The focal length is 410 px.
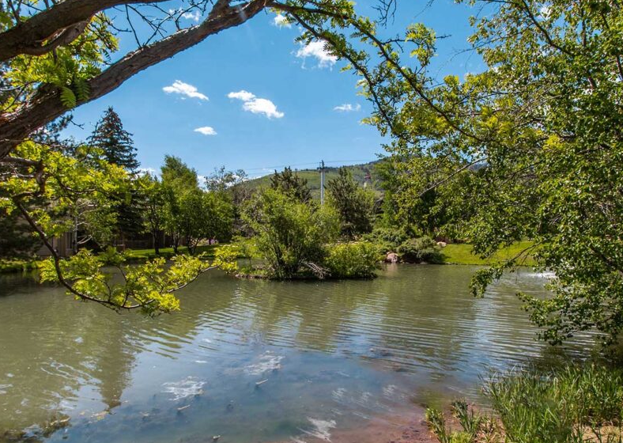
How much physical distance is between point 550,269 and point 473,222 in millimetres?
1575

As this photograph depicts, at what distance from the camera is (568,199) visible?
17.2 feet

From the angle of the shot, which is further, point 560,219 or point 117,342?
point 117,342

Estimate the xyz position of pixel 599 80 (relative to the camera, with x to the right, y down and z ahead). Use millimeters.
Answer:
(3701, -1808, 4964)

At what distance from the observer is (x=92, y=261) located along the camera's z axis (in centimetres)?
432

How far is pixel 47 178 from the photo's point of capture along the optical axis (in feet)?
13.9

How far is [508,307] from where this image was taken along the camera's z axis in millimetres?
14509

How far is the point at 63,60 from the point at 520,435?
5.14 meters

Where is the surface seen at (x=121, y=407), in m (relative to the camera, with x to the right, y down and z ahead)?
(-3.10, 3.05, 6.95)

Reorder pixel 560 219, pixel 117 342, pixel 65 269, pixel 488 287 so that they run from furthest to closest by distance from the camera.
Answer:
pixel 488 287
pixel 117 342
pixel 560 219
pixel 65 269

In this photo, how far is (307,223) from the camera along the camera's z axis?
22516 mm

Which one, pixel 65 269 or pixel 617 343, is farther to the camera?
pixel 617 343

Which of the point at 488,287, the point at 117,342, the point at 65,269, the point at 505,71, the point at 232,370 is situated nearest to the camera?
the point at 65,269

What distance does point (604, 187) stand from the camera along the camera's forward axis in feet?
15.7

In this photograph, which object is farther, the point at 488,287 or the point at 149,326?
the point at 488,287

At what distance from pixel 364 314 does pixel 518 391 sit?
8.83 meters

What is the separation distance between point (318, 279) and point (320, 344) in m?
12.3

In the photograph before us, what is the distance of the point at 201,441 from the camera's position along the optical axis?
18.5 feet

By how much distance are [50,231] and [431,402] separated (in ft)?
19.6

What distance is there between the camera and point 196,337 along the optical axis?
11104 mm

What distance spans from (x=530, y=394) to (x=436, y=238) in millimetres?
39678

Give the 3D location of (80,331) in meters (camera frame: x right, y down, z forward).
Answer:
(-6.44, 3.07, 11.90)

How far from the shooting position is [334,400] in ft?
22.5
